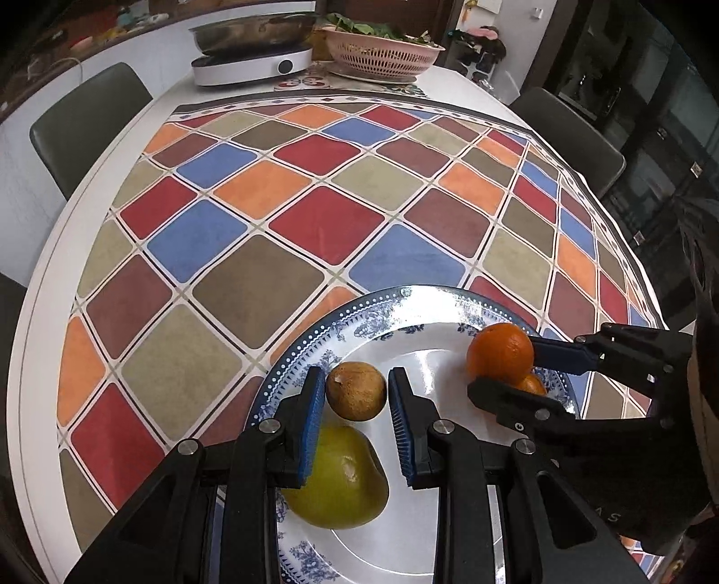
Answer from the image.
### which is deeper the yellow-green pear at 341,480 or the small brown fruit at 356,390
small brown fruit

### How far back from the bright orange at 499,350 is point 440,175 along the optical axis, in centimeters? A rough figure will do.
13

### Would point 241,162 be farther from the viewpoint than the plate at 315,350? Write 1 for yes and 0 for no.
1

